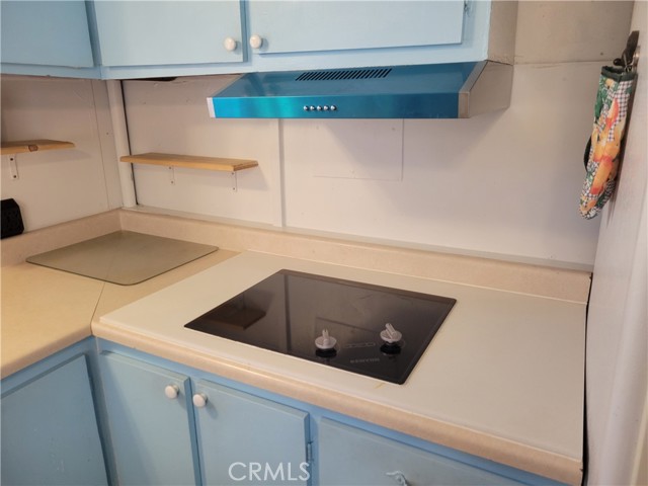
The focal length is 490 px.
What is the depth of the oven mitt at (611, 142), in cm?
87.9
